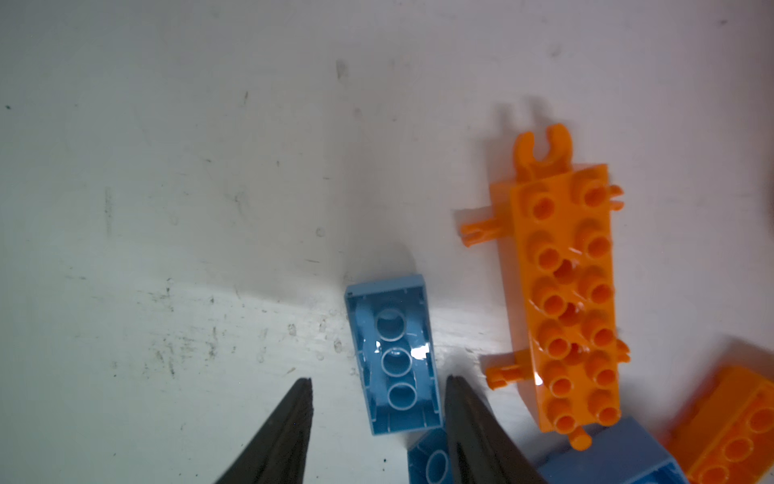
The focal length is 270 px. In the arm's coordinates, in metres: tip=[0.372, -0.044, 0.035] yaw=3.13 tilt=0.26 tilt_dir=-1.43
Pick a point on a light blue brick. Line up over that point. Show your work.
Light blue brick: pixel (393, 354)
Spot straight below the gripper: (381, 358)
Gap right in the picture ≈ 0.005 m
Gap up in the picture ≈ 0.000 m
Picture right, in the arm's axes = (cos(yaw), sin(yaw)) = (cos(3.13), sin(3.13)) = (-1.000, 0.012)
Picture up, in the arm's axes = (-sin(yaw), cos(yaw)) = (-0.012, -1.000)
Move = gap right * picture right + gap up * picture up = 0.005 * (-1.000, 0.012) + 0.000 * (-0.012, -1.000) = (-0.005, 0.000) m
Goal = tip + move = (0.372, -0.044) + (-0.005, 0.000) = (0.367, -0.044) m
Distance to move = sqrt((-0.005)^2 + 0.000^2) = 0.005 m
Already lined up (within 0.02 m)? 0.005 < 0.02, so yes
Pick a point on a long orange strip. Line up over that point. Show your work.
Long orange strip: pixel (565, 301)
Spot straight below the gripper: (381, 358)
Gap right in the picture ≈ 0.065 m
Gap up in the picture ≈ 0.030 m
Picture right, in the arm's axes = (cos(yaw), sin(yaw)) = (cos(3.13), sin(3.13)) = (-1.000, 0.012)
Picture up, in the arm's axes = (-sin(yaw), cos(yaw)) = (-0.012, -1.000)
Move = gap right * picture right + gap up * picture up = 0.065 * (-1.000, 0.012) + 0.030 * (-0.012, -1.000) = (-0.065, -0.029) m
Goal = tip + move = (0.372, -0.044) + (-0.065, -0.029) = (0.307, -0.073) m
Distance to move = sqrt((-0.065)^2 + (-0.029)^2) = 0.071 m
Already lined up (within 0.02 m)? 0.071 >= 0.02, so no
